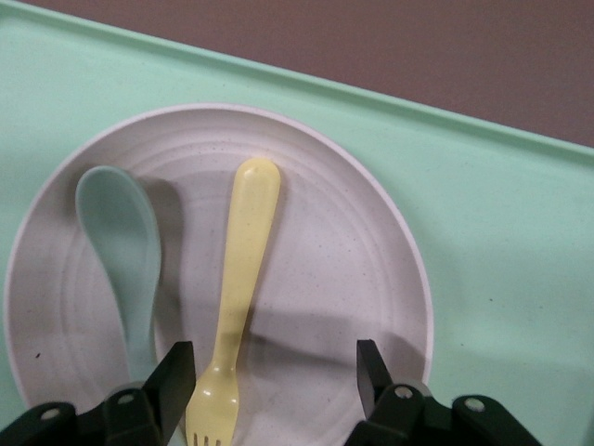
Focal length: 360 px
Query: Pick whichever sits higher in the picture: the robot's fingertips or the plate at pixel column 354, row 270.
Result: the plate at pixel column 354, row 270
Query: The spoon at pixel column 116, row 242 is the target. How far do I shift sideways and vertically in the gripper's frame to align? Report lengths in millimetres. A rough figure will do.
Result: left: 77 / up: 50
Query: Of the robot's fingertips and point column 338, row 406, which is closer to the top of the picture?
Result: the robot's fingertips
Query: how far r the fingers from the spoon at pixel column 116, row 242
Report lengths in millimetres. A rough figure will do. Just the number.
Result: 93
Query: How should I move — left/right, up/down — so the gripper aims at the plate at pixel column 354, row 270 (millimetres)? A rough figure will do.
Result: right: 37 / up: 37
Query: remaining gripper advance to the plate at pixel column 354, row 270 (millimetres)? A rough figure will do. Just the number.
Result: 11
